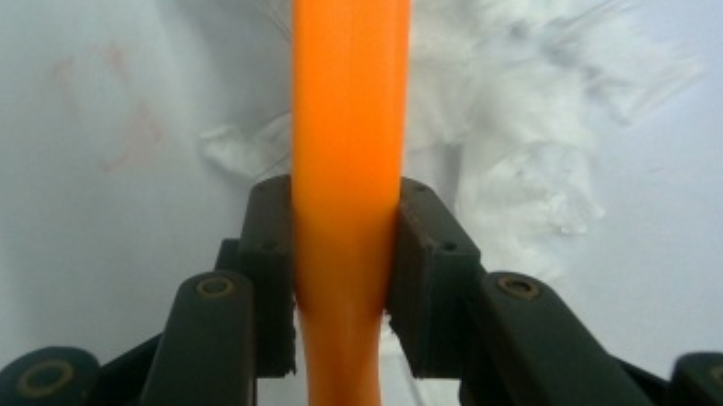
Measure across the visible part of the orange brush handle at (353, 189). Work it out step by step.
Physical span ≈ 2.0 cm
Edge pixels: (294, 189), (398, 189)
Span in pixels = 398 - 294 = 104 px
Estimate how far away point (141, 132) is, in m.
0.170
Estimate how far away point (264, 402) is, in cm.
16.0
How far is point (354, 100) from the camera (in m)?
0.085
